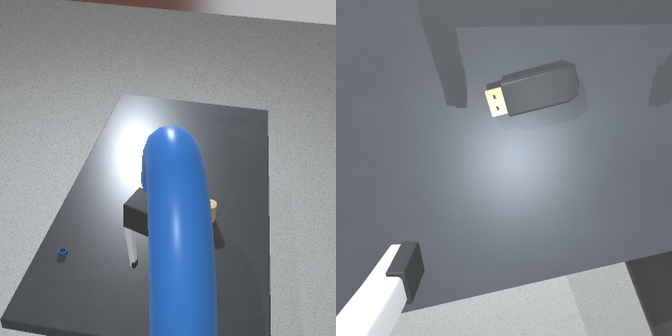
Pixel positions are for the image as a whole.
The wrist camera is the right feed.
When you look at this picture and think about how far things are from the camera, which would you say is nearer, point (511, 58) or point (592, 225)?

point (511, 58)

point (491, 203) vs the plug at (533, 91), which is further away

point (491, 203)

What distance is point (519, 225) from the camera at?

20.6 cm

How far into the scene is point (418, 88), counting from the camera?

17.1 cm

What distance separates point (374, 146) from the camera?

18.9 cm

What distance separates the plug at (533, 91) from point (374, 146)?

9.9 cm

